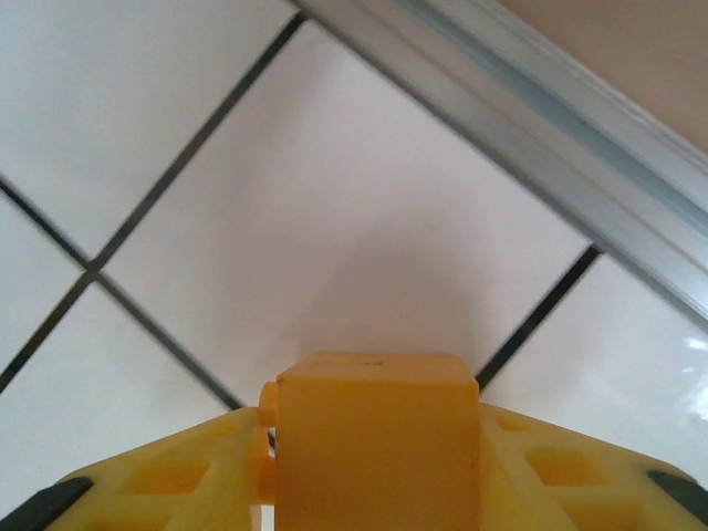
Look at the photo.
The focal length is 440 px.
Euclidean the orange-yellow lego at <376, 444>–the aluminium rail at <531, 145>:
9 cm
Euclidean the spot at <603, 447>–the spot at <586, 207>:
6 cm
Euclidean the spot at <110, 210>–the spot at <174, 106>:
3 cm
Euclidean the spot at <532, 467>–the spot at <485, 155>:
8 cm
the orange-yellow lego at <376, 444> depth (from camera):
8 cm
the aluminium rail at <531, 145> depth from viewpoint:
12 cm
